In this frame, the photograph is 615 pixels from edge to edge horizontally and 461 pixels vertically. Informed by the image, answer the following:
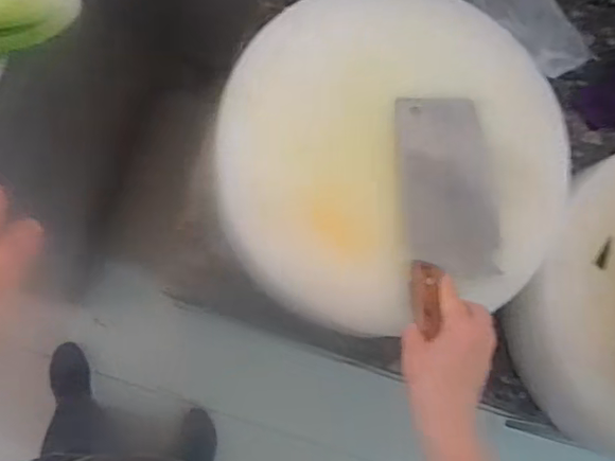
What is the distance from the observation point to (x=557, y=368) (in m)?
0.67

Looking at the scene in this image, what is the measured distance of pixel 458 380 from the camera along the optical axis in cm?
51.4

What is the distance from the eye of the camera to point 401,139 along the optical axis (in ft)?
2.19

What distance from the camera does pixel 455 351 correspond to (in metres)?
0.53

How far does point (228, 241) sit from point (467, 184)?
258 mm

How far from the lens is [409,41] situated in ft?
2.19

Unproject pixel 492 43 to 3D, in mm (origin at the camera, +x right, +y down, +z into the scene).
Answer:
(191, -193, 686)

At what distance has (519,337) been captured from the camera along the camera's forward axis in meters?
0.72

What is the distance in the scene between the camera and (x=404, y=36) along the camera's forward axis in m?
0.67

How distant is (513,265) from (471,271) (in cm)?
4.8

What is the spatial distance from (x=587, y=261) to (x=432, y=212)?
173 mm

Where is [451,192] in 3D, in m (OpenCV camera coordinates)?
(0.144, -0.036, 0.650)

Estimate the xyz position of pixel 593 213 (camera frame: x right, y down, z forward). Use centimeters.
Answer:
(29.7, -1.4, 67.8)

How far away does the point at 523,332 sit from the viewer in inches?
27.80

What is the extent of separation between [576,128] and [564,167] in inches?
6.02

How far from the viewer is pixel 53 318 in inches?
50.13
